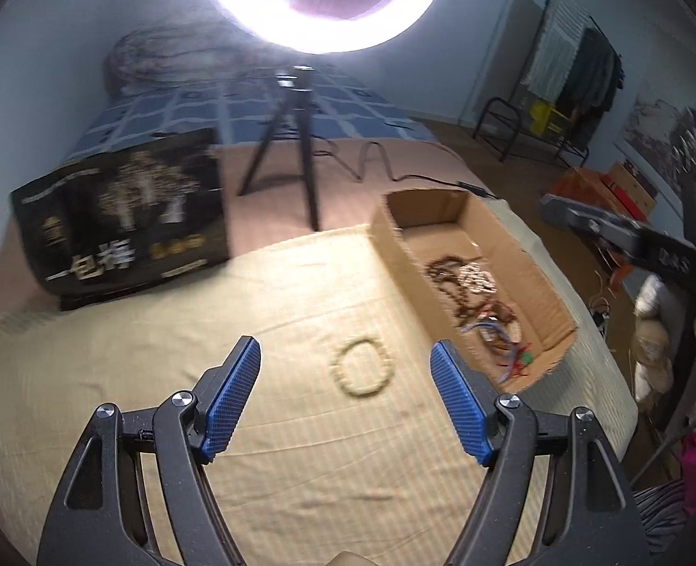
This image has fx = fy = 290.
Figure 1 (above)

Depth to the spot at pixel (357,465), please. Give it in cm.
approximately 20.2 centimeters

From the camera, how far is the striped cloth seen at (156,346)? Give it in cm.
approximately 22.1 centimeters

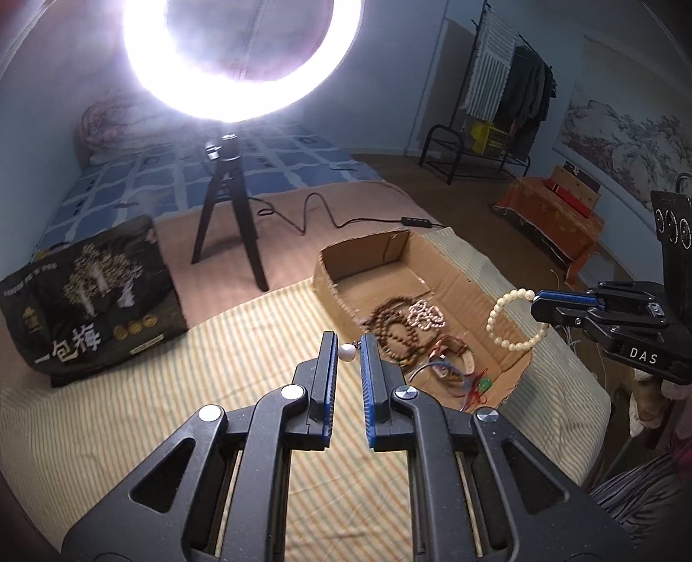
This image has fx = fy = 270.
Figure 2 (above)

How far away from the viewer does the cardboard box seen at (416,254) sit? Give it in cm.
approximately 39.7 centimeters

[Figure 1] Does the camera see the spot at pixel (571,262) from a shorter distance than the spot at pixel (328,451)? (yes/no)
no

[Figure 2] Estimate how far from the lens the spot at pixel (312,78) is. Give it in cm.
approximately 24.7 centimeters

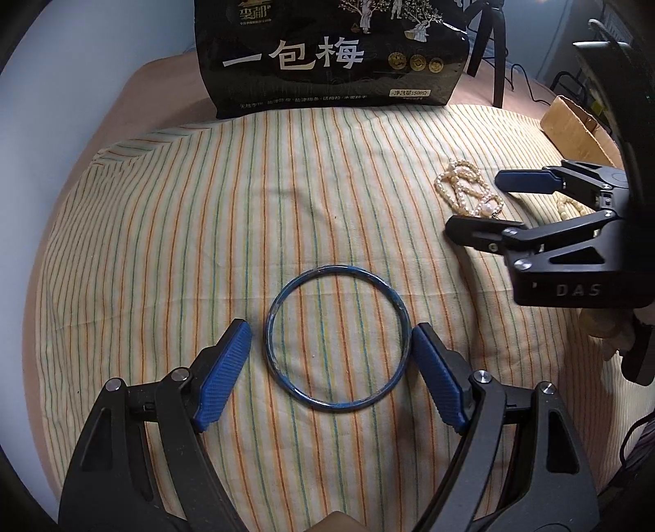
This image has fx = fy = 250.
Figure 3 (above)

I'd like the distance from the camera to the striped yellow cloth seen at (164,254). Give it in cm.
approximately 12.4 centimeters

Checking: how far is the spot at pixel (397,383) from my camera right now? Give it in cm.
approximately 10.5 centimeters

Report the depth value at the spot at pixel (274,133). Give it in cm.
approximately 16.9 centimeters

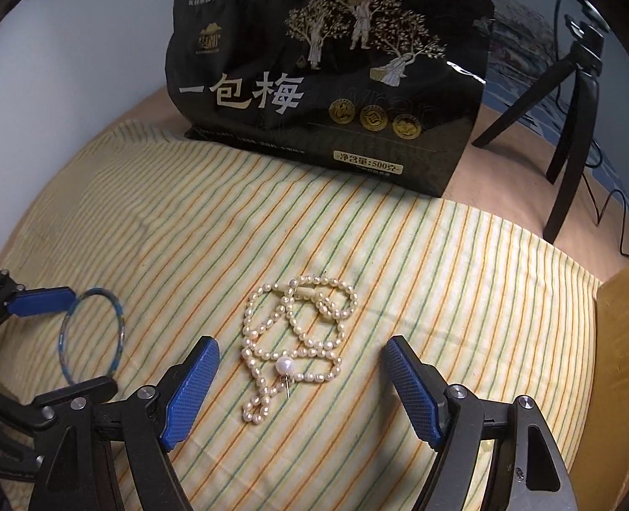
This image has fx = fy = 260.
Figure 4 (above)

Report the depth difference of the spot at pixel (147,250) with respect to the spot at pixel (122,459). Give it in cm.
approximately 6.7 centimeters

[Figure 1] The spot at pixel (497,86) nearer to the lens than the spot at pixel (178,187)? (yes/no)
no

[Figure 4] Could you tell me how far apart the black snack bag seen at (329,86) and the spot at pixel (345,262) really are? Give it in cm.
approximately 10.7 centimeters

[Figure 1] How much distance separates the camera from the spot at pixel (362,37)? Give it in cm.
approximately 22.5 centimeters

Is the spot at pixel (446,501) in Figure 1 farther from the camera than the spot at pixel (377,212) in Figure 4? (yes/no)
yes

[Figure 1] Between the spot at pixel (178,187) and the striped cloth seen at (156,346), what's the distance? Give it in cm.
approximately 15.0 centimeters

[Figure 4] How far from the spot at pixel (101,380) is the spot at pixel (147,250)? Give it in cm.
approximately 8.7 centimeters

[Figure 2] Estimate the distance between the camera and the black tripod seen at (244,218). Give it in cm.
approximately 30.2 centimeters

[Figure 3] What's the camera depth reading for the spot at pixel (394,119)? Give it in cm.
approximately 18.6 centimeters

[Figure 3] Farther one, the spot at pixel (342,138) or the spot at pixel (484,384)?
the spot at pixel (342,138)

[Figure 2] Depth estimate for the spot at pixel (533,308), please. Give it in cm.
approximately 15.2 centimeters

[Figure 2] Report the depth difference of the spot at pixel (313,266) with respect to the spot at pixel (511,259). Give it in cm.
approximately -76.9 centimeters

